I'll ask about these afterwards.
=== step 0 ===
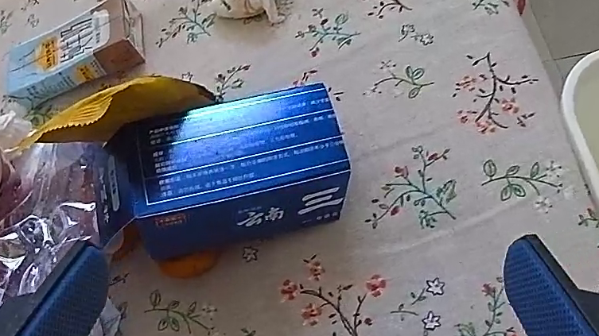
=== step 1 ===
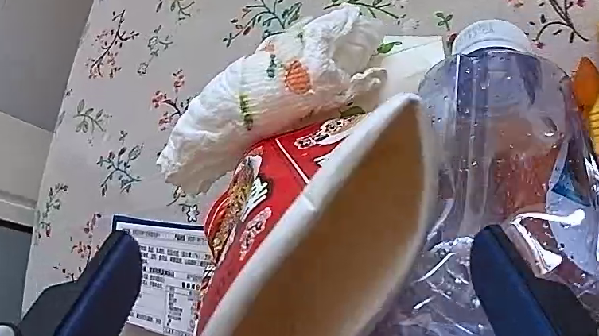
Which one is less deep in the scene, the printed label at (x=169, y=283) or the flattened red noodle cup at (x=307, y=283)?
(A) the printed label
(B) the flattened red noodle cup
B
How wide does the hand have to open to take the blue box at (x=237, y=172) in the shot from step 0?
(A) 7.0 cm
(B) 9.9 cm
A
